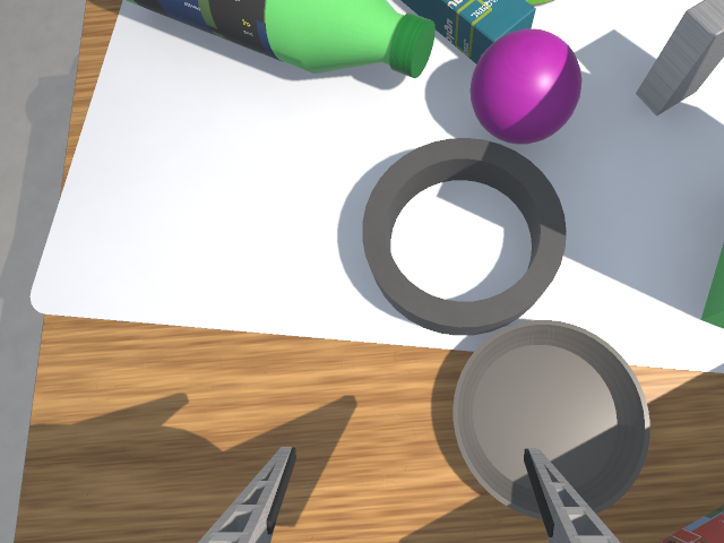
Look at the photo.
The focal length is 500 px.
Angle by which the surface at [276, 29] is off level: 66 degrees
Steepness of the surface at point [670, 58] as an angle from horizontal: 90 degrees
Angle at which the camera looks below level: 71 degrees
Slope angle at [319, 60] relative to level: 86 degrees
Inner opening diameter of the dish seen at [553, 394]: 8 cm
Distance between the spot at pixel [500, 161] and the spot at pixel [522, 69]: 4 cm
